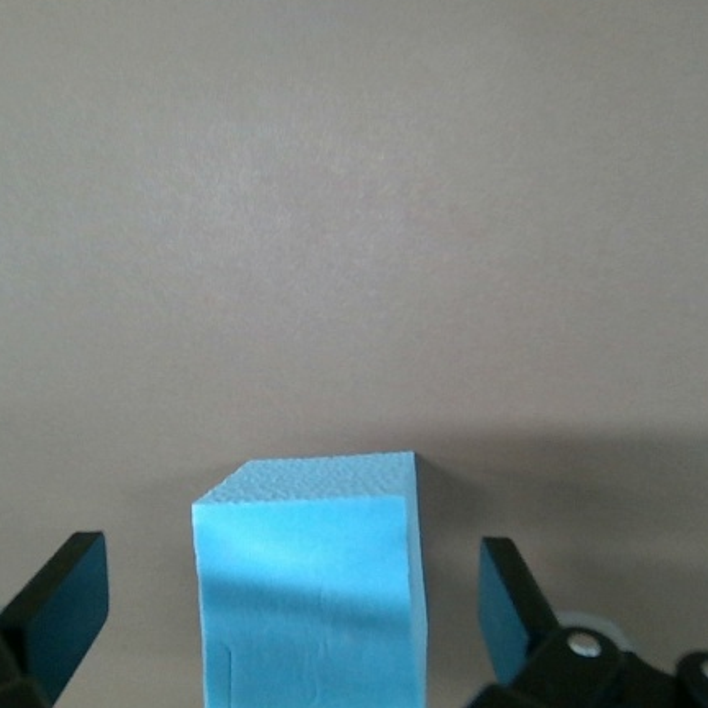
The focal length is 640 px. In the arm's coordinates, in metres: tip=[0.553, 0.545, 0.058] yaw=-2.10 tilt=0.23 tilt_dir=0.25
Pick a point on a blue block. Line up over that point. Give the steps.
Blue block: pixel (312, 580)
Where the gripper would land: (298, 549)
Gap right in the image ≈ 0.006 m
Gap up in the image ≈ -0.004 m
Image right, in the arm's axes = (cos(yaw), sin(yaw)) = (cos(-2.10), sin(-2.10)) = (-0.505, -0.863)
Image up, in the arm's axes = (-sin(yaw), cos(yaw)) = (0.863, -0.505)
Move = gap right × image right + gap up × image up = 0.006 × (-0.505, -0.863) + (-0.004) × (0.863, -0.505) = (-0.006, -0.003) m
Target = tip + move = (0.553, 0.545) + (-0.006, -0.003) = (0.547, 0.542) m
Length of the move = √((-0.006)² + (-0.003)²) = 0.007 m
Already lined up (within 0.02 m)? 0.007 < 0.02, so yes
